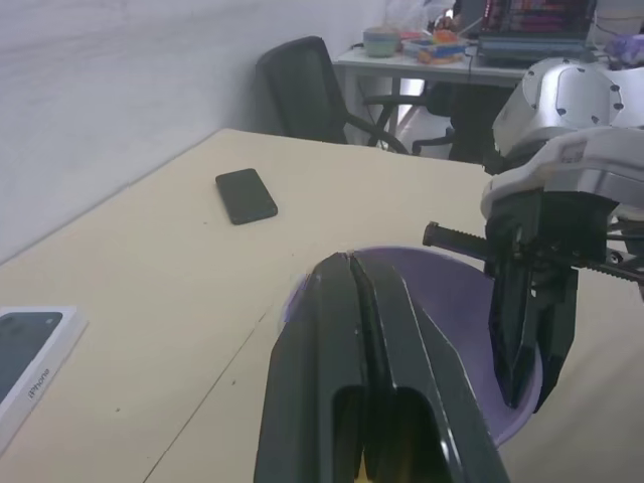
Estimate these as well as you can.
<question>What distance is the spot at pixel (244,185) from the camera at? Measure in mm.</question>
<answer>Estimated at 637 millimetres.</answer>
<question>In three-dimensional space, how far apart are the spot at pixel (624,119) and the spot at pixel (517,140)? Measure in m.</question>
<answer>Best guess: 0.052 metres.</answer>
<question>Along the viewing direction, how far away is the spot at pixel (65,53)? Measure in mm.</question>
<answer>Looks like 566 millimetres.</answer>
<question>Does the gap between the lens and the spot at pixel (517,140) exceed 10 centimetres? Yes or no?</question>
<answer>Yes</answer>
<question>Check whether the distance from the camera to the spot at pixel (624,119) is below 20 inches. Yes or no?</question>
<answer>Yes</answer>
